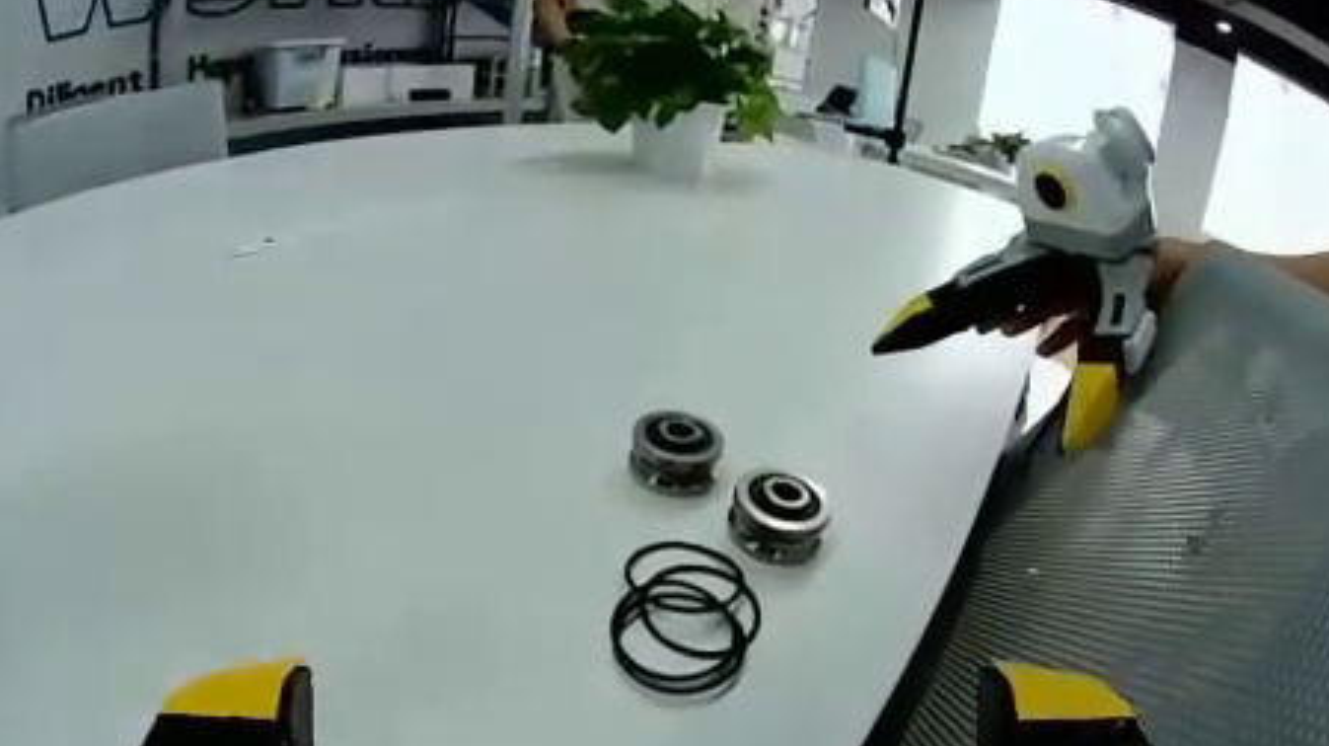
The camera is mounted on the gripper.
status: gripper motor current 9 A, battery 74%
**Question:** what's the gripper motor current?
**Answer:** The gripper motor current is 9 A.

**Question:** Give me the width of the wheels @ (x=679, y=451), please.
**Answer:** 1.5 inches

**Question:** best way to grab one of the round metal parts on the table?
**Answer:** Grip it by its outer rim

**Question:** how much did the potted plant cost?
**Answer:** I can't tell the plant's price from a photo.

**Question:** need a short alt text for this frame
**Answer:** Small parts on a white table, grippers nearby

